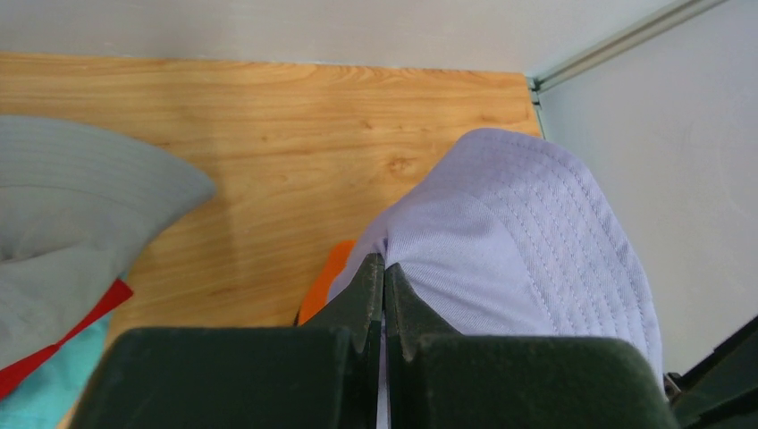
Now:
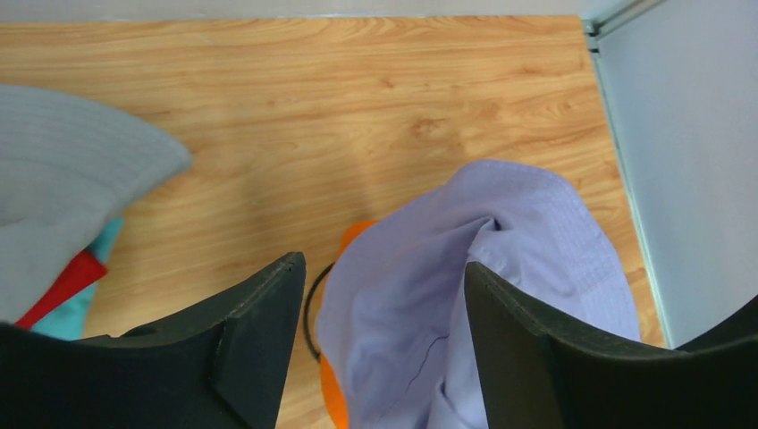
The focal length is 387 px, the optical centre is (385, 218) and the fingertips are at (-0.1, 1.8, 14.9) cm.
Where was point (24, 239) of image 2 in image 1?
[78, 262]
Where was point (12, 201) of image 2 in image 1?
[52, 228]
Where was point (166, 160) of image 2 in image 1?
[195, 189]
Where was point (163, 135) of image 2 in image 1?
[187, 165]
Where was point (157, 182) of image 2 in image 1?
[189, 209]
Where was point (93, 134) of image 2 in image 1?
[127, 165]
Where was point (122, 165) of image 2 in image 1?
[157, 193]
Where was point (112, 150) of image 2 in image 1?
[146, 180]
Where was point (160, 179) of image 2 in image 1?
[191, 206]
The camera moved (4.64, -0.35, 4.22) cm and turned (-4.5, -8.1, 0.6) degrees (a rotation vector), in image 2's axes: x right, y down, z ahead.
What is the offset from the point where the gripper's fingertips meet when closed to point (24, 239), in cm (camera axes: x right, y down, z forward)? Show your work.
In image 1: (78, 262)
Lens distortion: small
With the camera's turn undone = (78, 262) rotated by (4.5, 8.1, -0.6) degrees = (160, 231)
Disparity in x = 160 - 24 = 136 px
Pixels from centre = 160 - 385 = -225 px
Depth = (focal length * move right - pixels from centre * move ahead) / disparity = (387 * 4.64 - (-225) * 4.22) / 136 = (1795.68 - (-949.5)) / 136 = 2745.18 / 136 = 20.2 cm
Right of the camera ~ -19.2 cm
Down from the camera ~ 1.1 cm
Offset = (right, down, depth) - fingertips = (-19.2, 1.1, 20.2) - (-0.1, 1.8, 14.9) = (-19.1, -0.7, 5.3) cm
Would the fingertips close on that exact spot? no
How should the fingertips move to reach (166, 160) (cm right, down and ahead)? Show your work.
In image 1: (195, 189)
Lens distortion: small
With the camera's turn undone = (195, 189) rotated by (4.5, 8.1, -0.6) degrees = (257, 162)
Disparity in x = 257 - 166 = 91 px
Pixels from centre = 257 - 385 = -128 px
Depth = (focal length * move right - pixels from centre * move ahead) / disparity = (387 * 4.64 - (-128) * 4.22) / 91 = (1795.68 - (-540.16)) / 91 = 2335.84 / 91 = 25.7 cm
Right of the camera ~ -14.7 cm
Down from the camera ~ -3.9 cm
Offset = (right, down, depth) - fingertips = (-14.7, -3.9, 25.7) - (-0.1, 1.8, 14.9) = (-14.6, -5.7, 10.8) cm
Would the fingertips close on that exact spot? no
